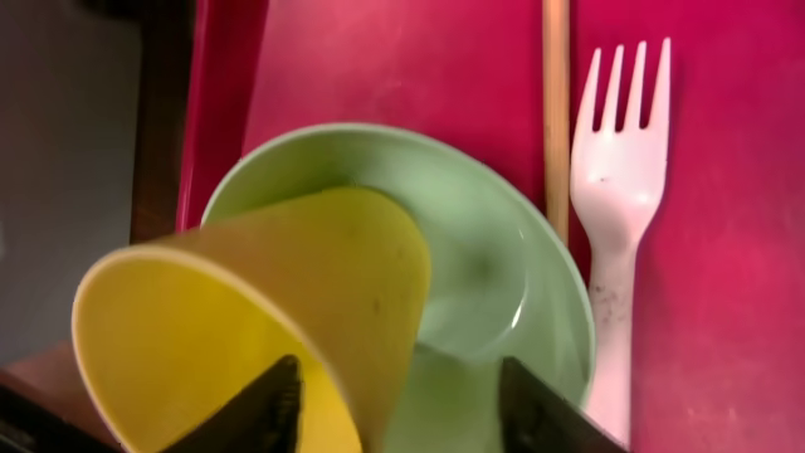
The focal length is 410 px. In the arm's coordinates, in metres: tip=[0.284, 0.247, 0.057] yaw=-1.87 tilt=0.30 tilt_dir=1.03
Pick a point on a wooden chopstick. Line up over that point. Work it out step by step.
Wooden chopstick: at (555, 102)
Where the gripper would land: (397, 375)
Gap right in the picture ≈ 0.030 m
Gap up in the picture ≈ 0.058 m
Picture right, in the arm's axes = (cos(yaw), sin(yaw)) = (cos(-1.87), sin(-1.87)) = (-0.295, -0.956)
Picture up, in the arm's axes = (-sin(yaw), cos(yaw)) = (0.956, -0.295)
Move = gap right × picture right + gap up × picture up = 0.030 × (-0.295, -0.956) + 0.058 × (0.956, -0.295) = (0.047, -0.046) m
Target = tip + move = (0.284, 0.247) + (0.047, -0.046) = (0.331, 0.201) m
Length of the move = √(0.047² + (-0.046)²) = 0.066 m
Lined up already (within 0.02 m)? 0.066 ≥ 0.02, so no
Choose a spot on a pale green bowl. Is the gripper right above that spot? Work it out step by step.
Pale green bowl: at (489, 252)
Where the gripper would land: (397, 375)
Gap right in the picture ≈ 0.016 m
Gap up in the picture ≈ 0.007 m
Picture right, in the arm's axes = (cos(yaw), sin(yaw)) = (cos(-1.87), sin(-1.87)) = (-0.295, -0.956)
Picture up, in the arm's axes = (-sin(yaw), cos(yaw)) = (0.956, -0.295)
Move = gap right × picture right + gap up × picture up = 0.016 × (-0.295, -0.956) + 0.007 × (0.956, -0.295) = (0.002, -0.017) m
Target = tip + move = (0.284, 0.247) + (0.002, -0.017) = (0.286, 0.230) m
Length of the move = √(0.002² + (-0.017)²) = 0.017 m
Lined up (within 0.02 m)? 0.017 < 0.02, so yes
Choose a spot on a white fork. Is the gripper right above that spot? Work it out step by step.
White fork: at (618, 150)
Where the gripper would land: (397, 375)
Gap right in the picture ≈ 0.050 m
Gap up in the picture ≈ 0.045 m
Picture right, in the arm's axes = (cos(yaw), sin(yaw)) = (cos(-1.87), sin(-1.87)) = (-0.295, -0.956)
Picture up, in the arm's axes = (-sin(yaw), cos(yaw)) = (0.956, -0.295)
Move = gap right × picture right + gap up × picture up = 0.050 × (-0.295, -0.956) + 0.045 × (0.956, -0.295) = (0.028, -0.061) m
Target = tip + move = (0.284, 0.247) + (0.028, -0.061) = (0.312, 0.186) m
Length of the move = √(0.028² + (-0.061)²) = 0.067 m
Lined up (within 0.02 m)? 0.067 ≥ 0.02, so no
